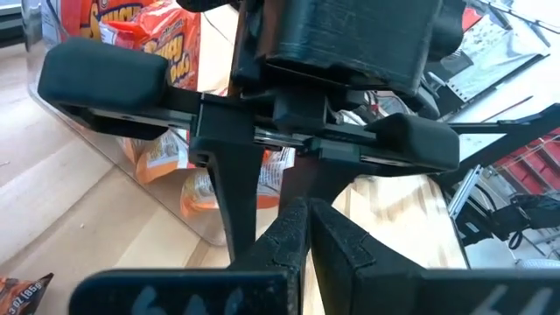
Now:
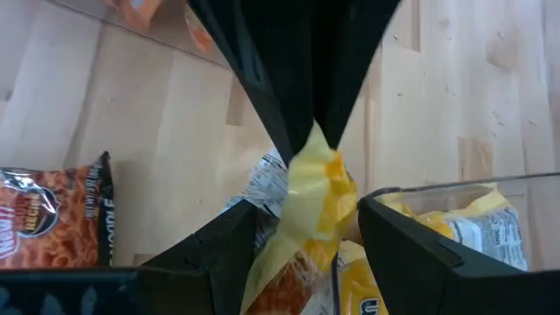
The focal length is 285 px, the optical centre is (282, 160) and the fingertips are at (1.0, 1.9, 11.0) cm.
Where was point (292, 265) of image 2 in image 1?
out of view
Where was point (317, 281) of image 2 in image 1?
out of view
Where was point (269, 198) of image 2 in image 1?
out of view
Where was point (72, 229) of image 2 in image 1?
out of view
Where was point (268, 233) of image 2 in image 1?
out of view
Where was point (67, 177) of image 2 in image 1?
[4, 287]
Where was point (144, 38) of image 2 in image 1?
[140, 188]
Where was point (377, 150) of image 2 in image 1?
out of view
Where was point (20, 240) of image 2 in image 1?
out of view
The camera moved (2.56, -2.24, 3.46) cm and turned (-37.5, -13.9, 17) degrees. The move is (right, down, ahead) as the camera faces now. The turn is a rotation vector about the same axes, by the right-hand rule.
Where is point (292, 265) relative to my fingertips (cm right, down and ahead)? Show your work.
Match in image 1: out of view, so can't triangulate
Estimated depth ≈ 9.1 cm
Right of the camera = (x − centre x) × depth ÷ focal length = (292 − 282) × 9.1 ÷ 285 = 0.3 cm
Down from the camera = (y − centre y) × depth ÷ focal length = (265 − 160) × 9.1 ÷ 285 = 3.4 cm
Offset = (right, down, depth) − fingertips = (0.3, 3.4, 9.1) − (1.0, 1.9, 11.0) = (-0.7, 1.5, -1.9) cm
Between the fingers? yes
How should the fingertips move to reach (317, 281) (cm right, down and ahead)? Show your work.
Match in image 1: out of view, so can't triangulate
Estimated depth ≈ 9.2 cm
Right of the camera = (x − centre x) × depth ÷ focal length = (317 − 282) × 9.2 ÷ 285 = 1.1 cm
Down from the camera = (y − centre y) × depth ÷ focal length = (281 − 160) × 9.2 ÷ 285 = 3.9 cm
Offset = (right, down, depth) − fingertips = (1.1, 3.9, 9.2) − (1.0, 1.9, 11.0) = (0.1, 2.0, -1.8) cm
Between the fingers? maybe
